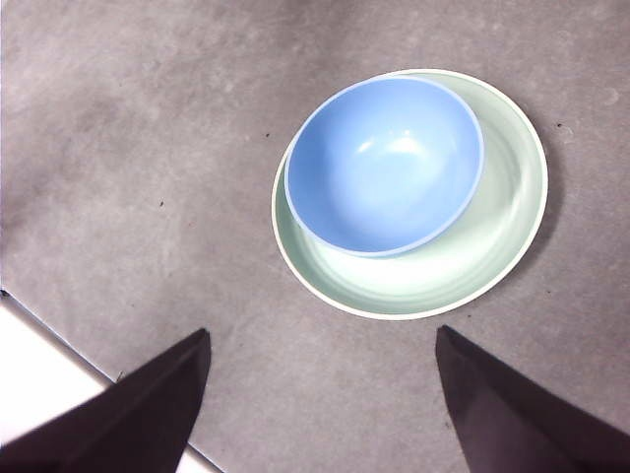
The Euclidean distance from the gripper fingertips to the green plate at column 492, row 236 is 226 millimeters.
From the fingertips, the distance to the blue bowl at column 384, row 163 comes to 267 millimeters.
